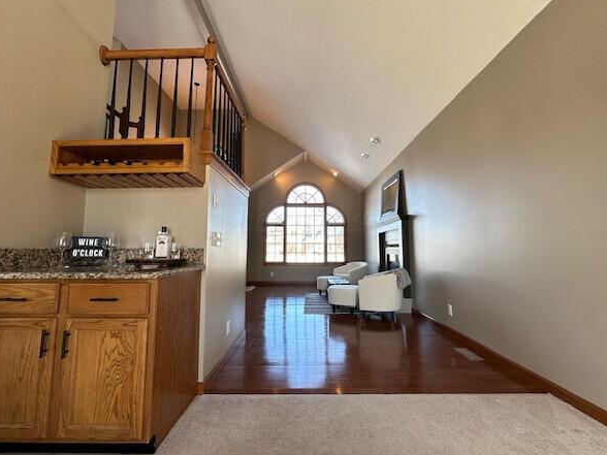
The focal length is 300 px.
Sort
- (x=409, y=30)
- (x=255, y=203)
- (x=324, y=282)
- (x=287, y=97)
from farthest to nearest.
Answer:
(x=255, y=203), (x=324, y=282), (x=287, y=97), (x=409, y=30)

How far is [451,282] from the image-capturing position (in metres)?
3.52

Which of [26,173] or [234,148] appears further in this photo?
[234,148]

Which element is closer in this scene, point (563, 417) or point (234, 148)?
point (563, 417)

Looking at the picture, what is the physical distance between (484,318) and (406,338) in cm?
87

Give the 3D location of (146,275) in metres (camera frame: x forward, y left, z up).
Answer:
(1.44, 0.75, -0.23)

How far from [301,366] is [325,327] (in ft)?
4.52

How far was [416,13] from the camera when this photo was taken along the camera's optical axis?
2589mm

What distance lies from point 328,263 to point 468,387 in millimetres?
6879

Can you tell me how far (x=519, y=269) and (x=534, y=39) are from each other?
1.74 meters

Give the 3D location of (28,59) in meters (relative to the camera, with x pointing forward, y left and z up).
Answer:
(1.70, 1.58, 0.97)

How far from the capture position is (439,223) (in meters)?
3.83

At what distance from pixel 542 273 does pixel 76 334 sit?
2904 millimetres

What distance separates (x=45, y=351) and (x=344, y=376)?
190 centimetres

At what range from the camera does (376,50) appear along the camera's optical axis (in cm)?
323

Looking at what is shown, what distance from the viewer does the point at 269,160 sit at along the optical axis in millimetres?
7914

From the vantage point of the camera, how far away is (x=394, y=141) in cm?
499

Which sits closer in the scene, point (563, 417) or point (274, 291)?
point (563, 417)

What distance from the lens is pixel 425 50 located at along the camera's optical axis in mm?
2920

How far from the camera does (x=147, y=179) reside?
1.94 metres

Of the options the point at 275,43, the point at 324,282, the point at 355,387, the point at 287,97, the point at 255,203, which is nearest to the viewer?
the point at 355,387

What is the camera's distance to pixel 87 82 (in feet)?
7.17

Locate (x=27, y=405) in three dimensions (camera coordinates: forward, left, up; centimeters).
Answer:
(141, 129, -83)
